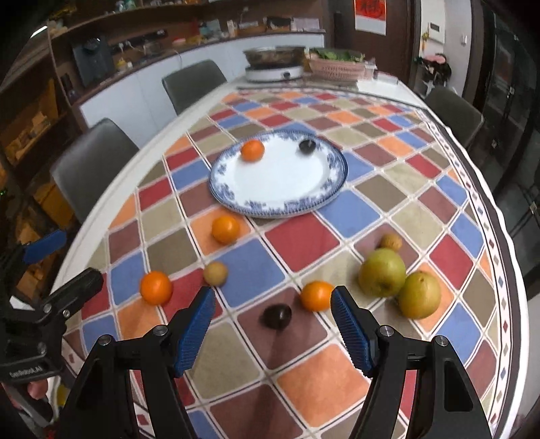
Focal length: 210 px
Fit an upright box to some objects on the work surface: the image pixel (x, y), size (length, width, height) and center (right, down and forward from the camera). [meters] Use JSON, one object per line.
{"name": "small brown round fruit", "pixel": [419, 297], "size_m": [0.043, 0.041, 0.045], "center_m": [0.144, 0.077, 0.160]}
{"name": "green pear", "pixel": [382, 274], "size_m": [0.043, 0.039, 0.046], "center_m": [0.107, 0.057, 0.181]}
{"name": "small brown round fruit", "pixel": [215, 274], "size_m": [0.026, 0.022, 0.023], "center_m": [-0.058, 0.061, 0.214]}

